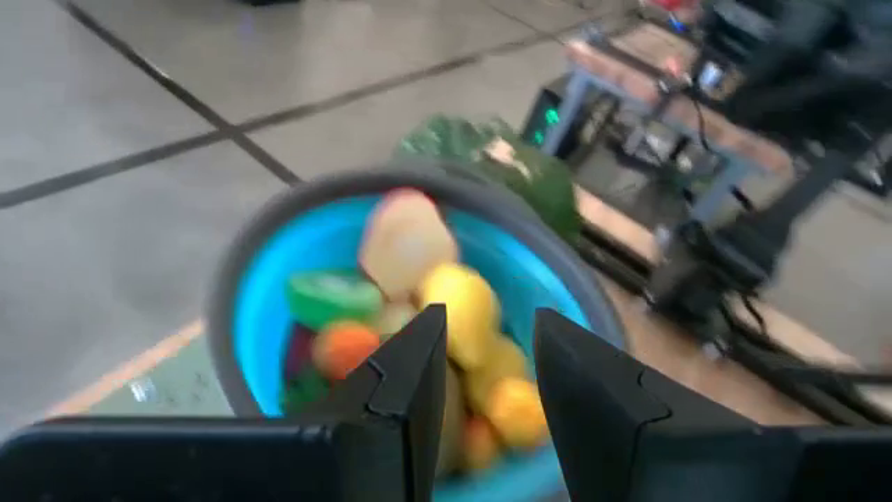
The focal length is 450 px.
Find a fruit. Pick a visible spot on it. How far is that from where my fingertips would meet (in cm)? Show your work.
Where the fingertips would meet: at (490, 334), depth ≈ 11.0 cm
Fruit: at (453, 285), depth ≈ 23.2 cm
Forward = object depth - fingertip depth = 23.2 - 11.0 = 12.2 cm
Right of the fingertips ≈ -0.8 cm
Down from the fingertips ≈ -0.4 cm
Straight-line distance = sqrt(forward^2 + right^2 + down^2) = sqrt(12.2^2 + (-0.8)^2 + (-0.4)^2) = 12.2 cm
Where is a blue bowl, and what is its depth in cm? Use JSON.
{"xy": [301, 236], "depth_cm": 23.2}
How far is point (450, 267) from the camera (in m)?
0.245
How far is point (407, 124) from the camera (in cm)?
250.9
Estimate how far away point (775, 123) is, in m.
0.241
